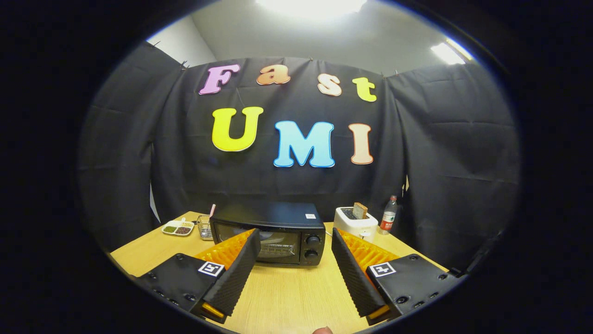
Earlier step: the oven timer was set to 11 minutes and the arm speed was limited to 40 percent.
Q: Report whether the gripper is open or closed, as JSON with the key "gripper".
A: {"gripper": "open"}
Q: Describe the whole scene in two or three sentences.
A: A black toaster oven sits in the middle of a table, with a white toaster holding bread and a dark bottle to its right and a small divided dish to its left. Colourful letters hang on the dark curtain behind. Two gripper fingers reach in from the bottom of the view.
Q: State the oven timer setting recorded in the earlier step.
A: The oven timer was set to 11 minutes.
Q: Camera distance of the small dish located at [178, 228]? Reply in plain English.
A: Looks like 49.0 centimeters.
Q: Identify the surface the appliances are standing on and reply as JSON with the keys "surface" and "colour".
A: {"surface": "wooden table", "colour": "light brown"}
